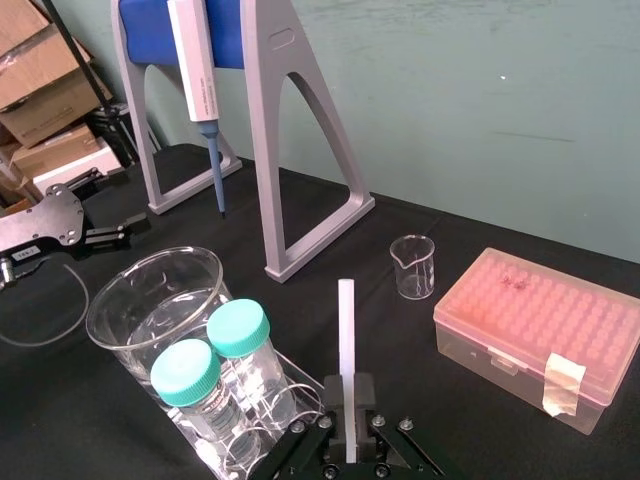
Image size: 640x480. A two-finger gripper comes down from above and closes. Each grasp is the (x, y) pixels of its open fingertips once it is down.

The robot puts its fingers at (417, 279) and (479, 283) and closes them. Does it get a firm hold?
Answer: No

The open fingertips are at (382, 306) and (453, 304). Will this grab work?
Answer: No

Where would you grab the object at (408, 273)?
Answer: [[382, 274], [447, 270]]

